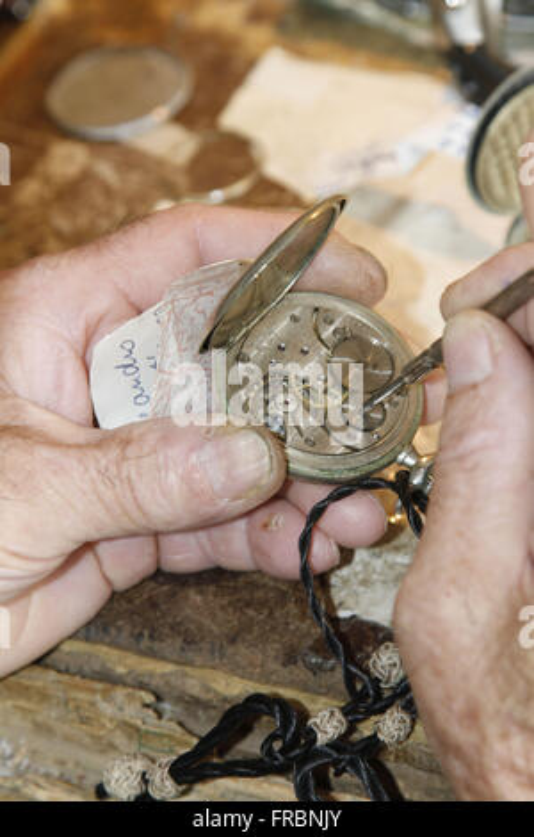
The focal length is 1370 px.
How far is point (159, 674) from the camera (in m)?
0.35
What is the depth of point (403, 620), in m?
0.29
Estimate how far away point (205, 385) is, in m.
0.34
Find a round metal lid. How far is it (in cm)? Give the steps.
Position in the image: (273, 275)
Edge pixels: (203, 351), (340, 196)
Span in the image = √((340 - 203)² + (351 - 196)²) = 207 px
Actual span ≈ 5.0 cm
Distance = focal length · actual span / span in the image = 1370 · 5.0 / 207 = 33.1 cm
